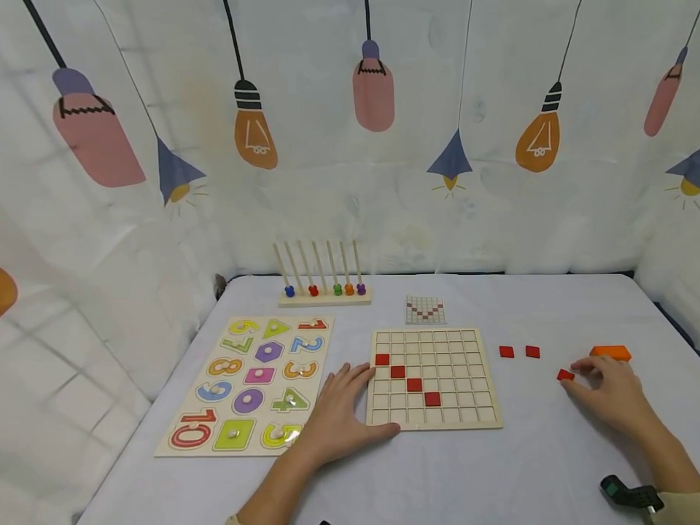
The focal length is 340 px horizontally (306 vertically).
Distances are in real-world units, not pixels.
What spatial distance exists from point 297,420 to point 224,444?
0.107 meters

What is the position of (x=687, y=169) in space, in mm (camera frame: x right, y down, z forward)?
(696, -216, 596)

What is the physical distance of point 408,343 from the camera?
0.674 m

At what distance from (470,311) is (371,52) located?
1.913 ft

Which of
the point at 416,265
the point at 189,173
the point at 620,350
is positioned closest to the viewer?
the point at 620,350

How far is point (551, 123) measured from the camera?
0.577m

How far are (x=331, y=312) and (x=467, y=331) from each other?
300mm

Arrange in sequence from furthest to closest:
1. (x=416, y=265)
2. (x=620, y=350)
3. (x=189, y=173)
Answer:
(x=416, y=265) → (x=189, y=173) → (x=620, y=350)

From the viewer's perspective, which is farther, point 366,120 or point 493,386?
point 366,120

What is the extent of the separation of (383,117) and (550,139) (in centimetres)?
32.4

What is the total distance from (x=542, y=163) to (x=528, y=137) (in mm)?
71

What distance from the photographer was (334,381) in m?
0.598

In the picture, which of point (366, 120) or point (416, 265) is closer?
point (366, 120)

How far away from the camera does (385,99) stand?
1.979 ft

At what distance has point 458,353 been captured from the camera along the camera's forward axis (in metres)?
0.638

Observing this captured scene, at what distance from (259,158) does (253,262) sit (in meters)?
0.308

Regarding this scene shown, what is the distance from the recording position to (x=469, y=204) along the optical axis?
748 millimetres

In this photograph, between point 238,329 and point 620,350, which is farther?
point 238,329

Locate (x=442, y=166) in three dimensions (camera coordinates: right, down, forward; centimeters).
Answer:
(18.7, -21.7, 66.6)

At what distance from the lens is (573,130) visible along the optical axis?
58.5 cm

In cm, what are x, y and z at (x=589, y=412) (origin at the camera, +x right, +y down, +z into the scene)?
(38.9, 27.4, 49.5)

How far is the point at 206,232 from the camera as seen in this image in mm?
805

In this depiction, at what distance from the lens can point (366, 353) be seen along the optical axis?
66.2cm
